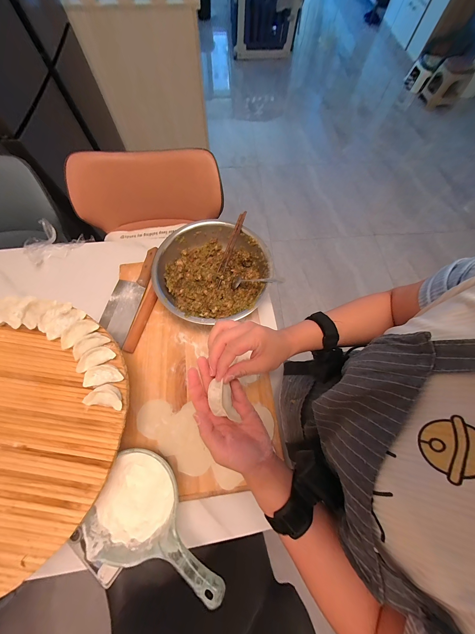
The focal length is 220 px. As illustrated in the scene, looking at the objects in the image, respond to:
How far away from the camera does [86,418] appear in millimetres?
381

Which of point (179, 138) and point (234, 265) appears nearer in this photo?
point (234, 265)

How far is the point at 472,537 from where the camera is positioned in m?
0.14

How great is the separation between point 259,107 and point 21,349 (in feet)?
8.85

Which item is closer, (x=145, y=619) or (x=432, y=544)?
(x=432, y=544)

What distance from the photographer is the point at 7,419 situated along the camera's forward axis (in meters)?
0.38

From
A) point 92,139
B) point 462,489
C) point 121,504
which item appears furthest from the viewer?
point 92,139

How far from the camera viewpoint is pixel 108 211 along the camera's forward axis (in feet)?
2.28

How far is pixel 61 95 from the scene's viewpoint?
0.80 m

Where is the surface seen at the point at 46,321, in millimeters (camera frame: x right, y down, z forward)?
(-366, 7, 417)

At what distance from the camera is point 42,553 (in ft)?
1.06

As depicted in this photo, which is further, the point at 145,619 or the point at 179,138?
the point at 179,138

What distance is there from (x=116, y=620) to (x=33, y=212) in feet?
3.65

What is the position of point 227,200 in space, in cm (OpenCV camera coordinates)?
(-7.3, -84.9, 157.5)

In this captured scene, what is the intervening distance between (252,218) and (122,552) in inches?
66.39

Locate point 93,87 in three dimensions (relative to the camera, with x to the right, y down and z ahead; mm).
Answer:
(-713, -1137, 1068)

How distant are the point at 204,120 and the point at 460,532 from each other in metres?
1.89

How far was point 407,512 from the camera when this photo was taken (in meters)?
0.17

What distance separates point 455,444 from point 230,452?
0.669ft

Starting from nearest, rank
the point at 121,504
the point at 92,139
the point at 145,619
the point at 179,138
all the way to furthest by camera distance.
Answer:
1. the point at 121,504
2. the point at 145,619
3. the point at 92,139
4. the point at 179,138

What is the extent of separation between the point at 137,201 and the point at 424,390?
831mm

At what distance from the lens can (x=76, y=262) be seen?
65.3 cm

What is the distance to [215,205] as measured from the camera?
72.3cm
